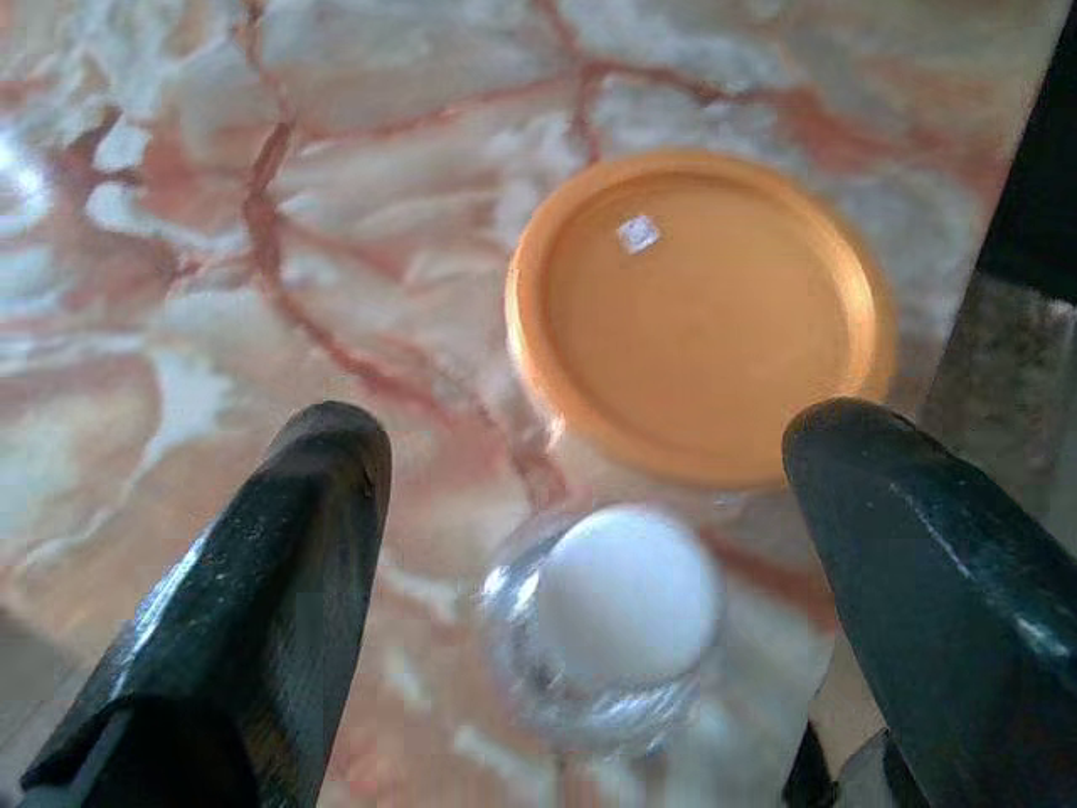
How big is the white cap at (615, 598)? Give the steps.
True size ≈ 2.8 cm
Edges: (535, 598), (722, 598)
Size in the image = 722 - 535 = 187 px
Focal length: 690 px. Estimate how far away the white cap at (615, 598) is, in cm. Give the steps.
Depth = focal length × true size / size in the image = 690 × 2.8 / 187 = 10.3 cm
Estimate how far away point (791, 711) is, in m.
0.223
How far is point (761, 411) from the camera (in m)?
0.212
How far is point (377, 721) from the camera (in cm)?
21.7
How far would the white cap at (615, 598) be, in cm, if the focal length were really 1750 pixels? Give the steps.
Depth = focal length × true size / size in the image = 1750 × 2.8 / 187 = 26.2 cm
